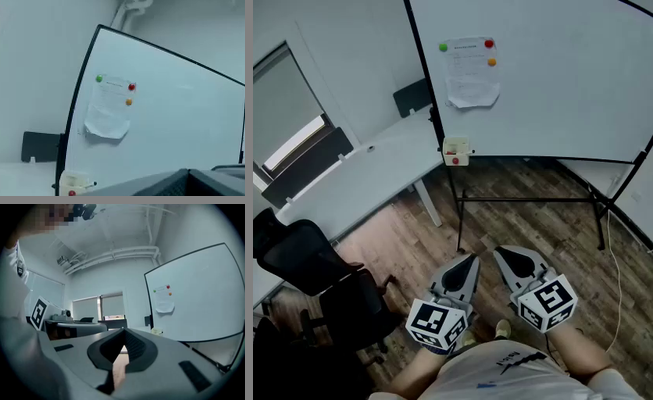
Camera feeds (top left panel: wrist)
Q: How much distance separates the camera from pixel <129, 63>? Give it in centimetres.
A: approximately 78 cm
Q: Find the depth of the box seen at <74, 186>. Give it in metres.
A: approximately 0.63 m
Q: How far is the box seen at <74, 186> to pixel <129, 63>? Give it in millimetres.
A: approximately 640 mm
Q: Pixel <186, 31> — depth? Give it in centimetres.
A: approximately 169 cm
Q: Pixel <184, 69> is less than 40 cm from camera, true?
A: no
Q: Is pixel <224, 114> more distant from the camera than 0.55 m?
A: yes
